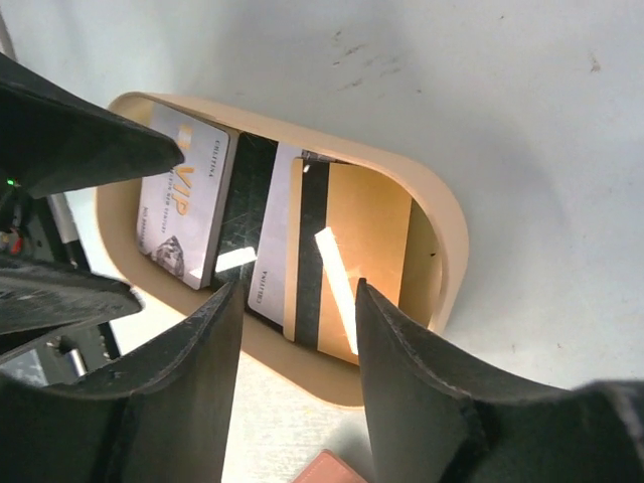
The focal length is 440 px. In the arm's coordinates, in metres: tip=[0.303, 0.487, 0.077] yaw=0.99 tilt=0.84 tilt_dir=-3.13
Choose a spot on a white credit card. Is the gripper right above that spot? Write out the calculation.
White credit card: at (181, 211)
Spot straight below the gripper: (346, 265)
Offset right in the image: about -0.093 m
Offset up in the image: about 0.014 m
Image right, in the arm's axes = (cos(yaw), sin(yaw)) = (cos(0.99), sin(0.99)) = (0.549, 0.836)
Image up, in the arm's axes = (-sin(yaw), cos(yaw)) = (-0.836, 0.549)
Move = offset right * image right + offset up * image up = -0.093 * (0.549, 0.836) + 0.014 * (-0.836, 0.549) = (-0.063, -0.070) m
Goal = tip + move = (0.303, 0.487) + (-0.063, -0.070) = (0.240, 0.417) m
Length of the move = sqrt((-0.063)^2 + (-0.070)^2) = 0.094 m
Lined up (within 0.02 m)? 0.094 >= 0.02, so no
